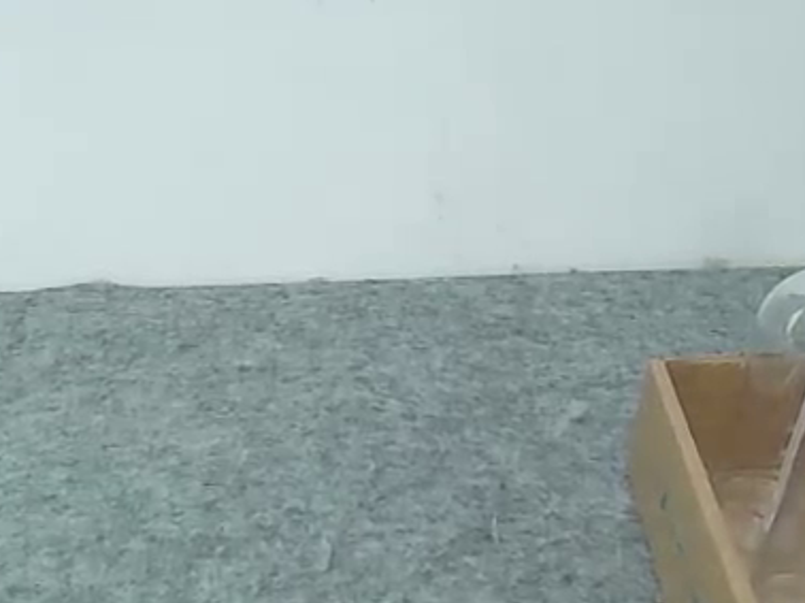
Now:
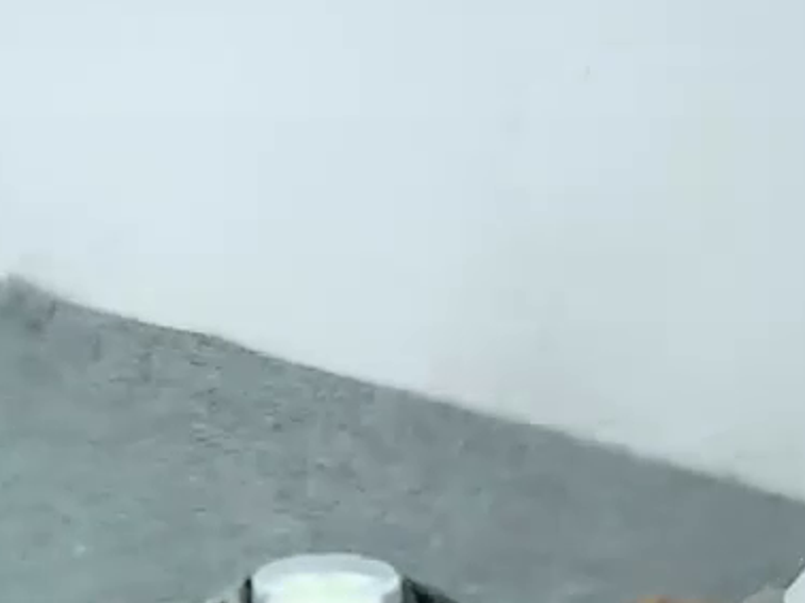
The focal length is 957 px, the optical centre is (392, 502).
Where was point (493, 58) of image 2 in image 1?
out of view
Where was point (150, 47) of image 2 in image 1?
out of view
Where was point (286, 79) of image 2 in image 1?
out of view
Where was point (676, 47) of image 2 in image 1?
out of view
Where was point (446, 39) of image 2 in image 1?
out of view
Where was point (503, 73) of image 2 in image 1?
out of view
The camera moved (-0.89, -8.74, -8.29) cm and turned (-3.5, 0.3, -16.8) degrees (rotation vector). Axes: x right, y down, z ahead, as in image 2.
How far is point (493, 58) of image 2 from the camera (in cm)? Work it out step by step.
Same point in image 1: out of view, so can't triangulate
Estimated depth: about 45.9 cm
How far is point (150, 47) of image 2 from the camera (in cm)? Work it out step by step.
Same point in image 1: out of view, so can't triangulate
Estimated depth: about 48.1 cm
